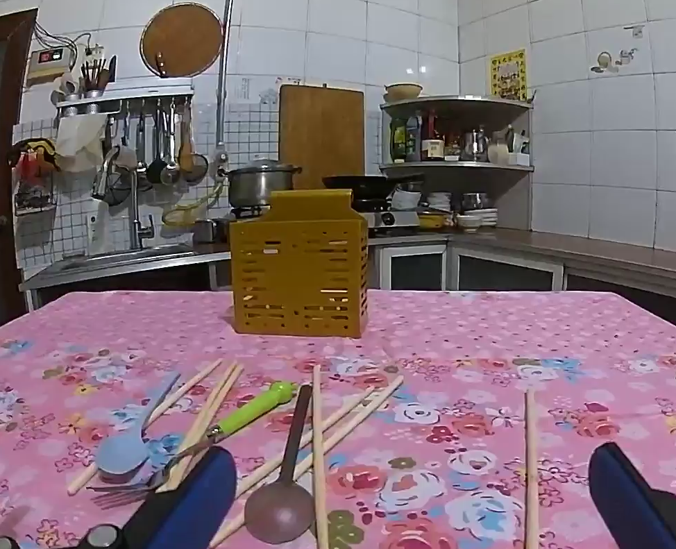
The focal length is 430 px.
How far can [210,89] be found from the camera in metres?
1.691

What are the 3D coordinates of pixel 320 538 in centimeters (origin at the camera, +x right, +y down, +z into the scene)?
(-1.2, 12.2, 17.2)

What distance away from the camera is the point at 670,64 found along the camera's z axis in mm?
1147

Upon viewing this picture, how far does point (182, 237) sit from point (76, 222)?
481 millimetres

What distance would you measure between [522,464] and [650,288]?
96.7 centimetres

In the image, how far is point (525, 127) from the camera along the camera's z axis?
6.125 feet

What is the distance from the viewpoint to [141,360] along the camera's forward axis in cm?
40.9

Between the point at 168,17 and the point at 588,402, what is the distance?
200.6 cm

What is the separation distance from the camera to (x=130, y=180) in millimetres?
1502

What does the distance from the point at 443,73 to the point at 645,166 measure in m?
1.284

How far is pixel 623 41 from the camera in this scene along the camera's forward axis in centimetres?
131.4

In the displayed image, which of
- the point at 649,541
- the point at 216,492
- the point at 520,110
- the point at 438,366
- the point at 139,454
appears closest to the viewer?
the point at 649,541

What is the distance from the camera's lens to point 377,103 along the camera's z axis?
206.3cm

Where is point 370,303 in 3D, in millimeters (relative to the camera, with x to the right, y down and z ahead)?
(46, 41, 605)

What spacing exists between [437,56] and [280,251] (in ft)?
7.175

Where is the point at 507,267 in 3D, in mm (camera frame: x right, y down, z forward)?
(578, -31, 1387)

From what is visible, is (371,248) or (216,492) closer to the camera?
(216,492)

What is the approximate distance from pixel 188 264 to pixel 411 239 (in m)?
0.800

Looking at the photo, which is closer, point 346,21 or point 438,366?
point 438,366

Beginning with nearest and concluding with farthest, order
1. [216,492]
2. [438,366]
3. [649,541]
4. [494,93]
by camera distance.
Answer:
1. [649,541]
2. [216,492]
3. [438,366]
4. [494,93]

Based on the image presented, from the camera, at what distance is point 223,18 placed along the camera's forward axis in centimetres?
164.8

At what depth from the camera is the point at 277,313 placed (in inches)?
19.13

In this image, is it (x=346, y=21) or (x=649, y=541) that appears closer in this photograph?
(x=649, y=541)
